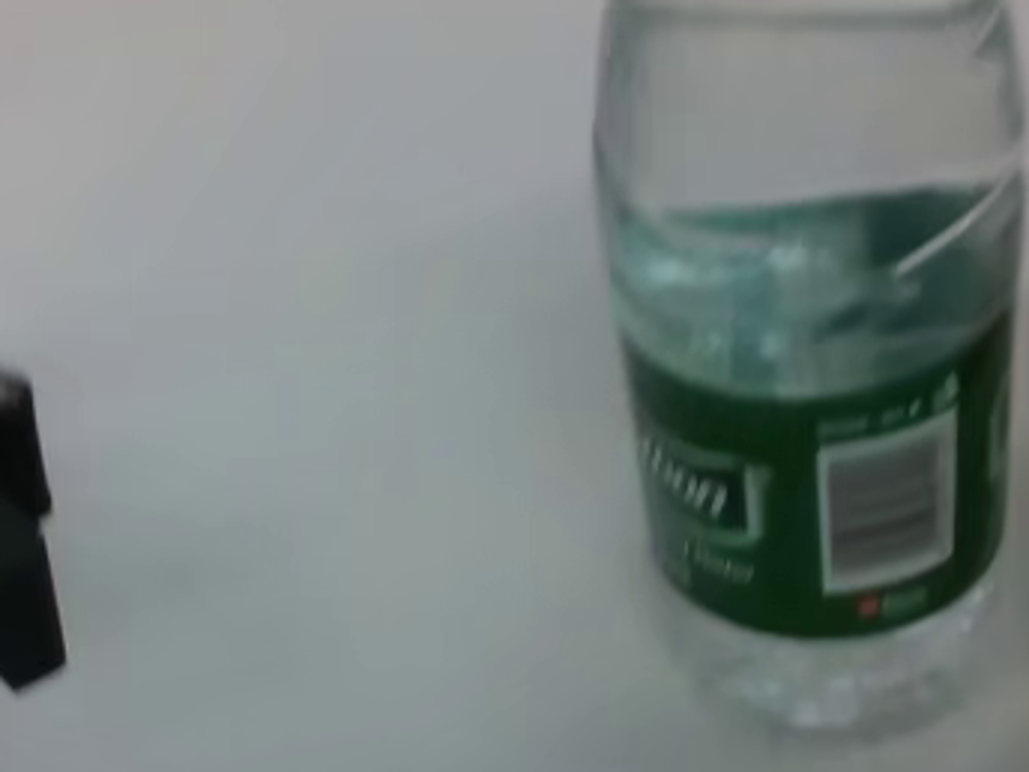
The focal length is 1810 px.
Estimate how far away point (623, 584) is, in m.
0.346
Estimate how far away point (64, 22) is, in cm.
55.4
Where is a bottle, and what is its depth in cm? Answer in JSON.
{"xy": [809, 82], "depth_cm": 22.5}
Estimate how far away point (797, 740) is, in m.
0.305
